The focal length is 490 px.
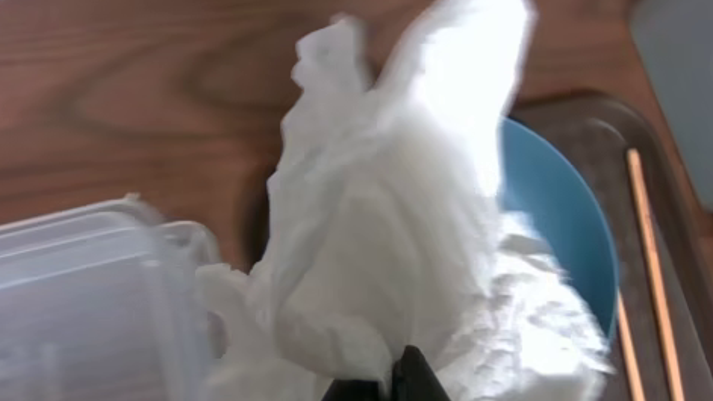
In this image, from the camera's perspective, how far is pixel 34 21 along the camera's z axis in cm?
34.8

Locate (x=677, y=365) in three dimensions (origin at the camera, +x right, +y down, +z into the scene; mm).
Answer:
(217, 111, 320)

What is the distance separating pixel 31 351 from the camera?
29.1cm

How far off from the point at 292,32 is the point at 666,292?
321mm

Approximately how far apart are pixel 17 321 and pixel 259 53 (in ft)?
0.736

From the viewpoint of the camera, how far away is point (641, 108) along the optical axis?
358mm

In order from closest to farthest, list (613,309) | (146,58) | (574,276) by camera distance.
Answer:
(613,309), (574,276), (146,58)

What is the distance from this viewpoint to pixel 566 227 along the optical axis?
0.305 meters

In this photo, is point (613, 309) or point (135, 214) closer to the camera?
point (613, 309)

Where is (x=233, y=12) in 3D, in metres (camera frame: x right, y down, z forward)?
(-0.088, -0.135, 0.356)

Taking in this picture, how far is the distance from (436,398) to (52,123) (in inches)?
13.75

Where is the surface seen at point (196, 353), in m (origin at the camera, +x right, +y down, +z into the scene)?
(-0.094, 0.090, 0.296)

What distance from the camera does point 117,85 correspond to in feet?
1.122

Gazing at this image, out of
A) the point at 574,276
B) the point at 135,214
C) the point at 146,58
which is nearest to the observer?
the point at 574,276

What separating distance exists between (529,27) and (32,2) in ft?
1.173

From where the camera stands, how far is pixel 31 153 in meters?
0.331

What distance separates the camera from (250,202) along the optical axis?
1.080 ft

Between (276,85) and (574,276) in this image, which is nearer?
(574,276)

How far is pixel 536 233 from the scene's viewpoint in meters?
0.323

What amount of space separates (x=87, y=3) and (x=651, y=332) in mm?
454

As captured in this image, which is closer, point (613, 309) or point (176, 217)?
point (613, 309)

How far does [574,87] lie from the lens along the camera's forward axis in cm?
35.8

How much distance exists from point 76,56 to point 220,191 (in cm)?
13.9
